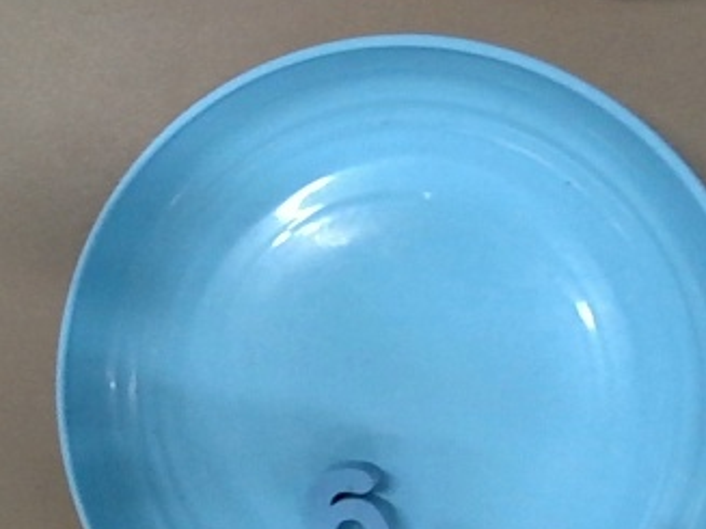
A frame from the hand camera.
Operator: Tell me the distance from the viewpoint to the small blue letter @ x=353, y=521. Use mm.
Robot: 259 millimetres
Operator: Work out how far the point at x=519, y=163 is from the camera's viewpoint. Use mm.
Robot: 241 millimetres
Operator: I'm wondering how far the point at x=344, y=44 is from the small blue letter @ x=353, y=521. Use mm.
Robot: 143 millimetres
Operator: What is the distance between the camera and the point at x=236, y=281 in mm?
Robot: 264 millimetres
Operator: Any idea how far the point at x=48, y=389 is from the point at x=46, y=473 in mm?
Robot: 29 millimetres
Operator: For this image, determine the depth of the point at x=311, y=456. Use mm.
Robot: 265 millimetres
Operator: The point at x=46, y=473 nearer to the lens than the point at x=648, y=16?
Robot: no
